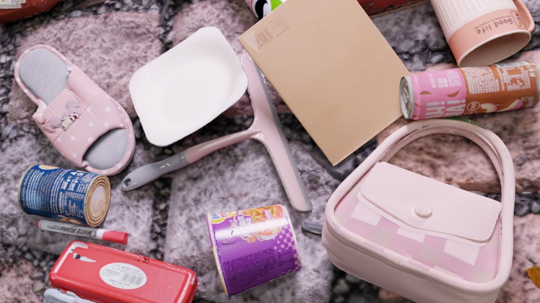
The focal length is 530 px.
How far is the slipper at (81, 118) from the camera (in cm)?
81.4
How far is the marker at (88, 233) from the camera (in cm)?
77.6
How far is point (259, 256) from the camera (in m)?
0.610
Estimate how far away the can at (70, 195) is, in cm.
76.4
